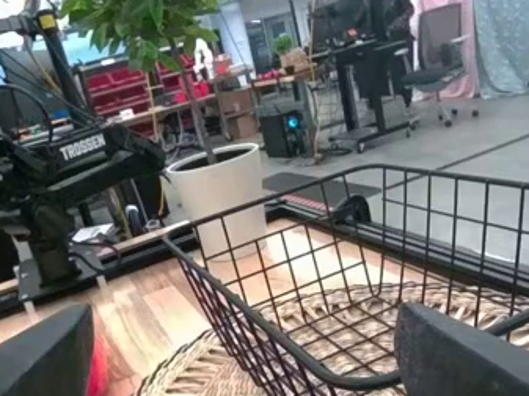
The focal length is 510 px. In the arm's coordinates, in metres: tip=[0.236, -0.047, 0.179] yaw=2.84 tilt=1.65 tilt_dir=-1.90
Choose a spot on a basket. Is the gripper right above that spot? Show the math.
Basket: at (382, 315)
Spot straight below the gripper: below the image
Offset right in the image ≈ 0.111 m
Offset up in the image ≈ 0.316 m
Image right, in the arm's axes = (cos(yaw), sin(yaw)) = (cos(2.84), sin(2.84)) = (-0.955, 0.297)
Image up, in the arm's axes = (-sin(yaw), cos(yaw)) = (-0.297, -0.955)
Move = offset right × image right + offset up × image up = 0.111 × (-0.955, 0.297) + 0.316 × (-0.297, -0.955) = (-0.200, -0.269) m
Goal = tip + move = (0.236, -0.047) + (-0.200, -0.269) = (0.036, -0.316) m
Length of the move = √((-0.200)² + (-0.269)²) = 0.335 m
Lined up (within 0.02 m)? 0.335 ≥ 0.02, so no
